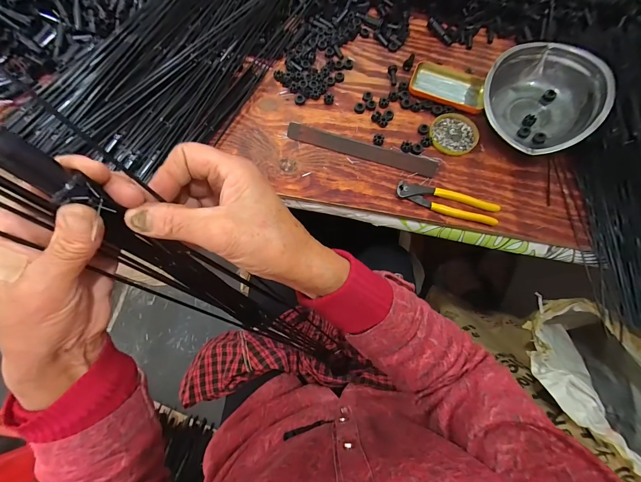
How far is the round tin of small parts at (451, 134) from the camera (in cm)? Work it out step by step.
Edge pixels: (429, 134), (479, 134)
Physical size parallel to the image plane ~ 9.1 cm
Apparent size = 479 - 429 = 50 px
Focal length ~ 300 px
Depth = focal length * physical size / apparent size = 300 * 9.1 / 50 = 54.6 cm
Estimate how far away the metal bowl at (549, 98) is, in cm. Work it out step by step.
Edge pixels: (483, 96), (615, 96)
Physical size parallel to the image plane ~ 22.4 cm
Apparent size = 615 - 483 = 132 px
Depth = focal length * physical size / apparent size = 300 * 22.4 / 132 = 50.9 cm
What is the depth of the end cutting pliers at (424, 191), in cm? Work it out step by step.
Edge pixels: (397, 186), (497, 212)
Physical size parallel to the image plane ~ 17.0 cm
Apparent size = sqrt((497 - 397)**2 + (212 - 186)**2) = 103 px
Depth = focal length * physical size / apparent size = 300 * 17.0 / 103 = 49.5 cm
